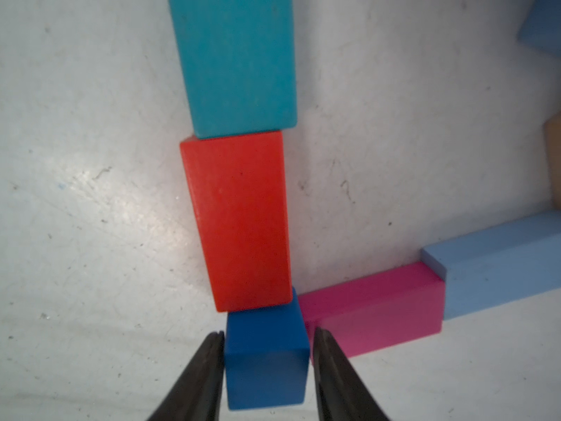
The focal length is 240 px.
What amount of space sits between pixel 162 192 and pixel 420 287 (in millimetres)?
106

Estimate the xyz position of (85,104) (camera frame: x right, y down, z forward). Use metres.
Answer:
(-0.060, -0.030, 0.070)

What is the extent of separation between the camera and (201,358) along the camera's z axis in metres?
0.077

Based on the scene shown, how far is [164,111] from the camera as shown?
7.4 centimetres

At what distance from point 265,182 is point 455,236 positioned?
94 millimetres

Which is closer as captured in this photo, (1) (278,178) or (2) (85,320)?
(1) (278,178)

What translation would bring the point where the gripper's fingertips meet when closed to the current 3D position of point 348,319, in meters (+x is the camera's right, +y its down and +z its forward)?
(0.031, -0.010, 0.002)

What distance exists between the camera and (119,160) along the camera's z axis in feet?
0.253

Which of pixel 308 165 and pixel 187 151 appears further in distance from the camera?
pixel 308 165

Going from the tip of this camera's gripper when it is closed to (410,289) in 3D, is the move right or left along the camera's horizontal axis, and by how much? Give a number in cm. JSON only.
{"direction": "right", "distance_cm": 5.6}

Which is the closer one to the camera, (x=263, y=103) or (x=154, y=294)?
(x=263, y=103)

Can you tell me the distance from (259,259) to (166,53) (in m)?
0.065

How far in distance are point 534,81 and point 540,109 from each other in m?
0.011

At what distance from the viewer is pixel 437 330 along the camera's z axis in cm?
10.6

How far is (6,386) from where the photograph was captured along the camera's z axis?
0.347 feet

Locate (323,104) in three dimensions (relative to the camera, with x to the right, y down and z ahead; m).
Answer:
(0.014, -0.033, 0.078)

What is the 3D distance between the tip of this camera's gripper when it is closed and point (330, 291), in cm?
3.2

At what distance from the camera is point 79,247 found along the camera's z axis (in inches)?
3.40

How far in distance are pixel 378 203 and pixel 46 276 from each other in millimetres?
134

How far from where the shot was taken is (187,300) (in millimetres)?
102

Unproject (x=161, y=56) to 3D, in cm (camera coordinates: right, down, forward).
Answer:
(-3.5, -4.3, 6.8)

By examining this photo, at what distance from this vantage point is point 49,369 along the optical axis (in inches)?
4.16

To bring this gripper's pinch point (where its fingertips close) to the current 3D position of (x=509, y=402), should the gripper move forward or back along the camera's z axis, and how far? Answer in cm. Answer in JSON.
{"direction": "forward", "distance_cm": 7.4}

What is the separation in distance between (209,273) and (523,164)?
130 millimetres

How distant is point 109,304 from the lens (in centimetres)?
9.7
